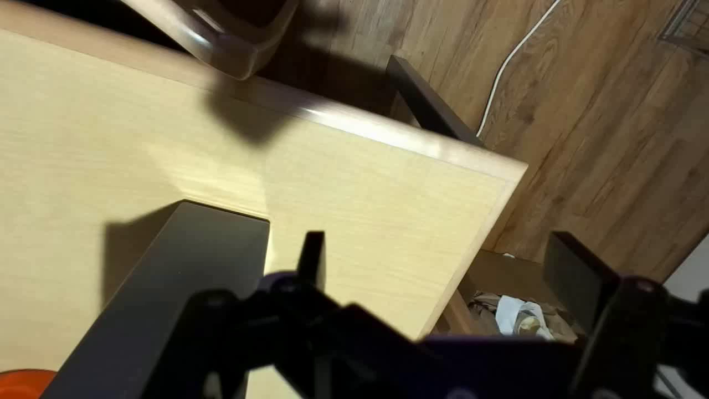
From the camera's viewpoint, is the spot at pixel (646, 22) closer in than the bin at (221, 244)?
No.
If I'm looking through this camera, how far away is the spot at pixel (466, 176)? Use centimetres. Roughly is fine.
54 cm.
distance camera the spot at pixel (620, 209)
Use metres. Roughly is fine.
1.81 m.
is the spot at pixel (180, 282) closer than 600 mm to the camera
Yes.
